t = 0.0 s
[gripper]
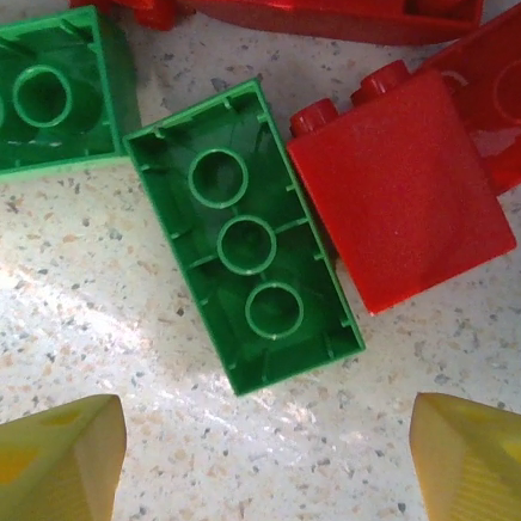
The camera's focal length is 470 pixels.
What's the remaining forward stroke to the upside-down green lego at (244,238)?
Approx. 30 millimetres
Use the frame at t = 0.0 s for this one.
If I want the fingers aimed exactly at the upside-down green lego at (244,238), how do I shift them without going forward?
Left by 5 millimetres, up by 26 millimetres
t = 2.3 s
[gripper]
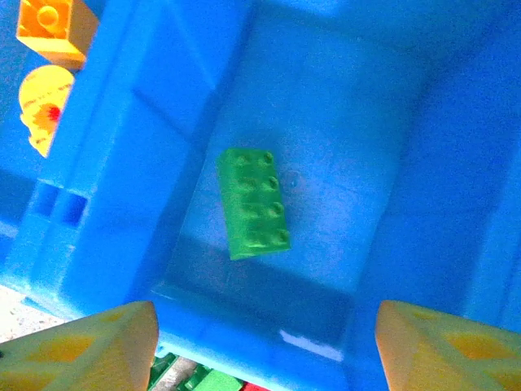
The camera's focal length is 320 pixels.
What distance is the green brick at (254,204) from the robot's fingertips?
Approx. 106 millimetres
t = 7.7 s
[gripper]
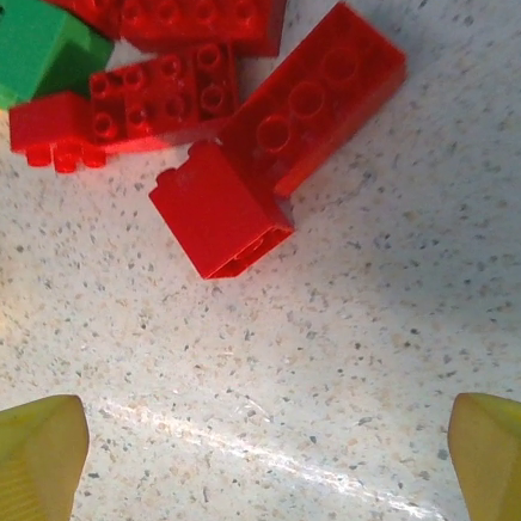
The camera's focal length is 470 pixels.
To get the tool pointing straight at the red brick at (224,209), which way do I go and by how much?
Left by 14 millimetres, up by 12 millimetres
